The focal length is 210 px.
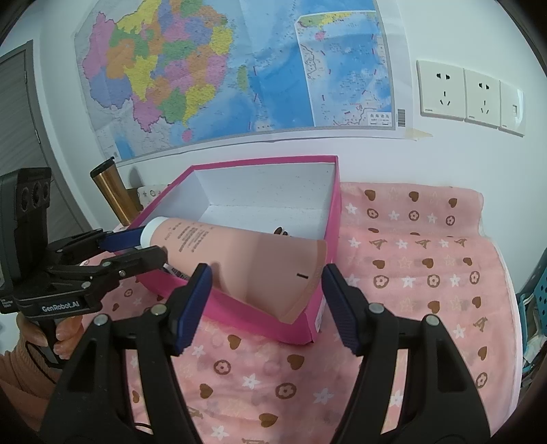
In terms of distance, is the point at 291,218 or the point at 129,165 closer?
the point at 291,218

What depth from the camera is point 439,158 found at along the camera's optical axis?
0.812 ft

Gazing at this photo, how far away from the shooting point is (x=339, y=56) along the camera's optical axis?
8.95 inches

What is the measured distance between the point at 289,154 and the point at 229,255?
0.915 ft

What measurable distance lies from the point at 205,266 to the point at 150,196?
21.54 inches

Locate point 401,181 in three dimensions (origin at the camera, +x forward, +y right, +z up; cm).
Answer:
(30.4, 23.4, 5.7)

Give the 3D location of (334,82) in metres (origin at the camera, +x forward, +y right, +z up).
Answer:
(0.256, 0.103, 0.197)

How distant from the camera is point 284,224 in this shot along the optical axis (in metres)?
0.36

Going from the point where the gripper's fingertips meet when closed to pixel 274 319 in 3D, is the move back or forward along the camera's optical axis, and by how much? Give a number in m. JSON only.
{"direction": "forward", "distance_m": 0.033}

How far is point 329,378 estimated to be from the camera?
6.24 inches

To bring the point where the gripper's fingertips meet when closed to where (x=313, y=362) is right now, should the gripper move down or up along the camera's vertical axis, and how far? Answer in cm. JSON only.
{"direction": "down", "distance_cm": 12.1}

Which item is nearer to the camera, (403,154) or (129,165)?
(403,154)

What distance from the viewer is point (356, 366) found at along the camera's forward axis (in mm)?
160

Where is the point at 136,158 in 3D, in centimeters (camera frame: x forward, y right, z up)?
(54.4, -39.8, 17.2)

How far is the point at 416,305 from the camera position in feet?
0.62

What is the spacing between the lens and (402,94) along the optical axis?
8.74 inches

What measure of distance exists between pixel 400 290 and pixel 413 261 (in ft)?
0.18

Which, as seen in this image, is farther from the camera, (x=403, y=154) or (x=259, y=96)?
(x=259, y=96)

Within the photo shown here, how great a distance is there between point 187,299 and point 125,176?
74.3cm

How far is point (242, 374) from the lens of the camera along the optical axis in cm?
18.3

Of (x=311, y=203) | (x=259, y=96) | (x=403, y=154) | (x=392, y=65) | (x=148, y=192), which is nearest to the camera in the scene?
(x=392, y=65)

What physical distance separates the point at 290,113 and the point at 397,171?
0.672ft

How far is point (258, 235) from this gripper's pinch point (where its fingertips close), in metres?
0.03

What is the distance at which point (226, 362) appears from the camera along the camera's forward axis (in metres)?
0.20

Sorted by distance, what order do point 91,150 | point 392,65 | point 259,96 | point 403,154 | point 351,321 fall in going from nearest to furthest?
point 351,321 → point 392,65 → point 403,154 → point 259,96 → point 91,150

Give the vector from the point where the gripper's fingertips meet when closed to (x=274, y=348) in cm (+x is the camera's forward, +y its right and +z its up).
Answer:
(7.3, 0.9, -11.5)

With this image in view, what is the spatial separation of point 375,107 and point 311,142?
125 mm
